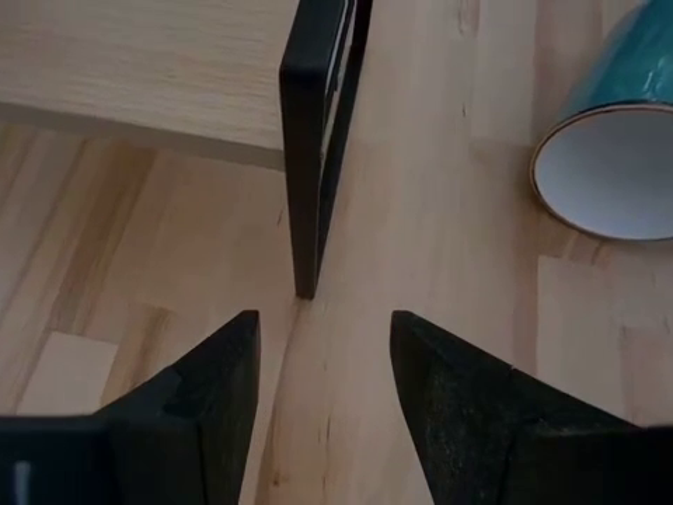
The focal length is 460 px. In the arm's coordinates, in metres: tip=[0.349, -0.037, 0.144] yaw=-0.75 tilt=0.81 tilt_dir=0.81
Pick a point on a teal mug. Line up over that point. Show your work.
Teal mug: pixel (635, 155)
Going straight down, the gripper lands at: (310, 416)
Offset right in the image ≈ 0.166 m
Offset up in the image ≈ 0.118 m
Image right, in the arm's axes = (cos(yaw), sin(yaw)) = (cos(-0.75), sin(-0.75)) = (0.732, -0.682)
Image up, in the arm's axes = (-sin(yaw), cos(yaw)) = (0.682, 0.732)
Move = offset right · image right + offset up · image up = 0.166 · (0.732, -0.682) + 0.118 · (0.682, 0.732) = (0.202, -0.027) m
New position = tip + move = (0.349, -0.037) + (0.202, -0.027) = (0.551, -0.064) m
Length of the move = √(0.202² + (-0.027)²) = 0.204 m
Lined up to begin with (within 0.02 m)? 0.204 ≥ 0.02, so no
